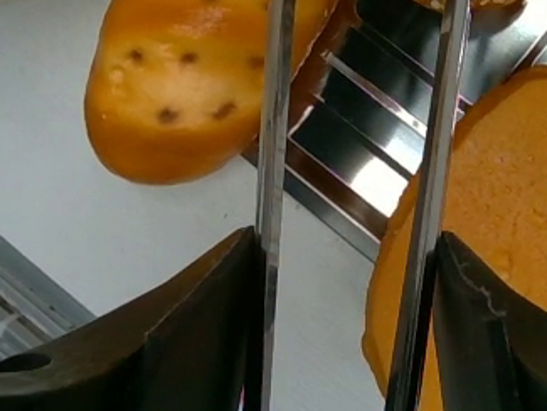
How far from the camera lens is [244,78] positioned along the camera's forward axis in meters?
0.290

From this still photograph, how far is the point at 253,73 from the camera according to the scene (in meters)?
0.290

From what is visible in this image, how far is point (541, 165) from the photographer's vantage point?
0.815ft

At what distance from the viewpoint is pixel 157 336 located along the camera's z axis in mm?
90

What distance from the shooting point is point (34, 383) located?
68 mm

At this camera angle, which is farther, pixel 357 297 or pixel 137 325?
pixel 357 297

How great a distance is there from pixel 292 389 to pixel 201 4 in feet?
0.701

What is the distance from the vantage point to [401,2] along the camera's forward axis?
12.00 inches

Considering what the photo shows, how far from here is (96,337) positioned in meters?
0.092

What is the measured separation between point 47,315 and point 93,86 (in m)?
0.188

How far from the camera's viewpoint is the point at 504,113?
0.822ft

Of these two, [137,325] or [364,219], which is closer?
[137,325]

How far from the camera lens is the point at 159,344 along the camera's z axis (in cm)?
8.8

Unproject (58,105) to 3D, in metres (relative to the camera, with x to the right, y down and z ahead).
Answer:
(-0.119, -0.057, 0.388)

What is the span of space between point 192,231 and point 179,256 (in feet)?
0.058

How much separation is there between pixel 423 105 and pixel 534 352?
0.245 meters

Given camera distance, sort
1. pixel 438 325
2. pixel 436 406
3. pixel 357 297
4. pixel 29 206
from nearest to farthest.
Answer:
pixel 438 325 < pixel 436 406 < pixel 357 297 < pixel 29 206

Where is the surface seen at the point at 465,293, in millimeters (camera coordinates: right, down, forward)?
(31, 14, 103)

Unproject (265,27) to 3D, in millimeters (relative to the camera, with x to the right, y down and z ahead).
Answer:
(-3, -76, 282)

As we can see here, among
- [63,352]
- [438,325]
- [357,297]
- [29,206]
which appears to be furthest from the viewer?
[29,206]

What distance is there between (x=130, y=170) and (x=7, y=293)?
0.596ft

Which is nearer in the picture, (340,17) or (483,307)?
(483,307)

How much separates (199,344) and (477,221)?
0.177m
